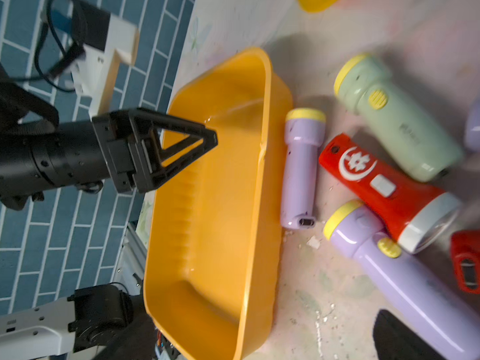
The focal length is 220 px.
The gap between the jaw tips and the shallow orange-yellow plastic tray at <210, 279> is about 12 inches.
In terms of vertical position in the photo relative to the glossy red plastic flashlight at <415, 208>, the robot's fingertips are further down.
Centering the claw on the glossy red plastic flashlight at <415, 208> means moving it 4 inches right and 0 inches up.
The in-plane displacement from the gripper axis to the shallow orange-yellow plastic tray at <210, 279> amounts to 3 inches left and 8 inches down.
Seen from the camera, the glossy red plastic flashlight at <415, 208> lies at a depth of 6 inches.
